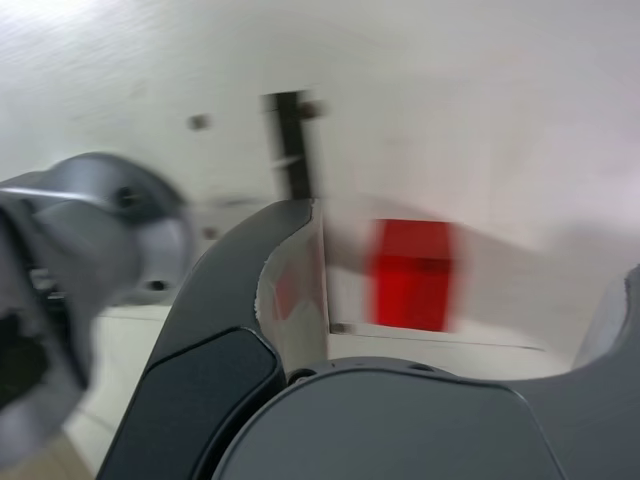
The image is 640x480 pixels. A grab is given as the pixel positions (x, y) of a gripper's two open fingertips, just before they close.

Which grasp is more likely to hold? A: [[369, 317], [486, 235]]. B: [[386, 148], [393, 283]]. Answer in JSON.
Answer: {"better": "A", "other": "finger_hits_object"}

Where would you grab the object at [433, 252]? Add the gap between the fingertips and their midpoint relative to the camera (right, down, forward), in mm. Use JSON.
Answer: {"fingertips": [[355, 267], [470, 272]], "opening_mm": 61, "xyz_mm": [51, 16, 212]}

